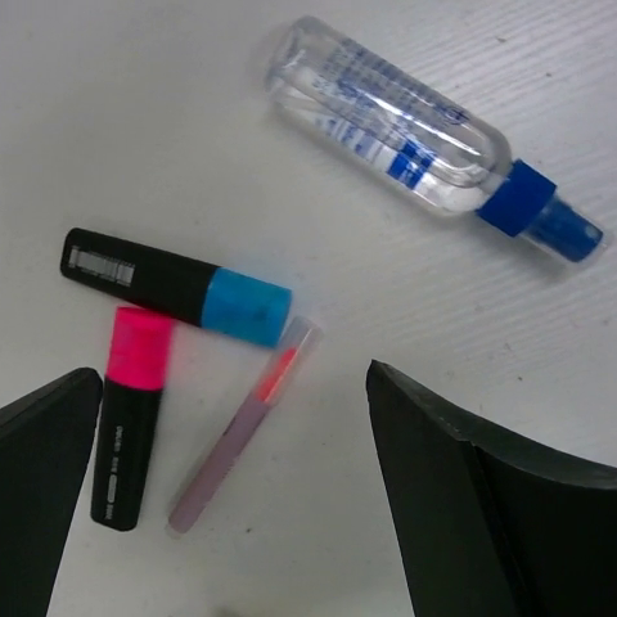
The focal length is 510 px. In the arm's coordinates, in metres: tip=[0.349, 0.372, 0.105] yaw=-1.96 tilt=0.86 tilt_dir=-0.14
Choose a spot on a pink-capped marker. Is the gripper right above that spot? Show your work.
Pink-capped marker: at (130, 437)
Spot straight below the gripper: (284, 350)
Offset right in the image ≈ -0.068 m
Offset up in the image ≈ -0.039 m
Image right, in the arm's axes = (cos(yaw), sin(yaw)) = (cos(-1.96), sin(-1.96)) = (-0.379, -0.925)
Image up, in the arm's axes = (-sin(yaw), cos(yaw)) = (0.925, -0.379)
Move = offset right * image right + offset up * image up = -0.068 * (-0.379, -0.925) + (-0.039) * (0.925, -0.379) = (-0.010, 0.078) m
New position = tip + move = (0.349, 0.372) + (-0.010, 0.078) = (0.339, 0.450) m
Distance to move = sqrt((-0.010)^2 + 0.078^2) = 0.079 m
Lined up (within 0.02 m)? 0.079 >= 0.02, so no
